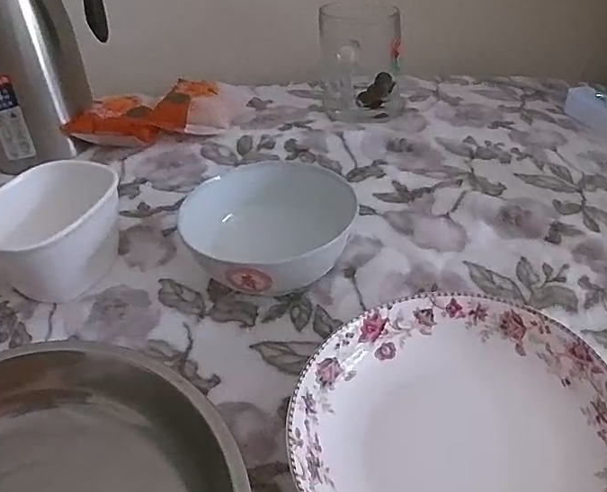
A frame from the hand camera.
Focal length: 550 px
> How far is the pale blue bowl at 267,225 from me, looking through this camera? Round it. Tell me briefly.
Approximately 0.39 metres.
> What distance separates the pink-flowered plate at 465,445 from the camera? Round it. Answer in a sentence.
The camera is 0.27 metres from the pink-flowered plate at 465,445.
> Estimate, in the real 3D scene, the distance from the spot at 450,214 to the spot at 441,392. Round it. Tell me briefly.
Approximately 0.17 metres.
> Tell me the distance between the camera and the spot at 422,337. Round it. Tell me briefly.
Approximately 0.31 metres.
> I'd like the distance from the camera to the spot at 408,211. Round it. Tell me briefly.
Approximately 0.43 metres.
> is the spot at 268,396 closer than 0.21 metres to the camera
(Y/N)
N.
